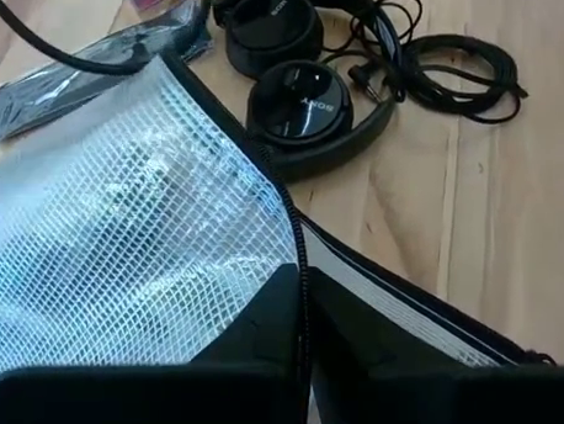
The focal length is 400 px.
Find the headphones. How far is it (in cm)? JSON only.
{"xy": [296, 97], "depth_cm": 26.7}
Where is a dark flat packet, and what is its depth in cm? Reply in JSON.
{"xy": [88, 78], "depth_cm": 32.3}
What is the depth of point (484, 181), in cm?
24.5
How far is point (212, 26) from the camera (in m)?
0.326
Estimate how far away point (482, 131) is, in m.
0.257
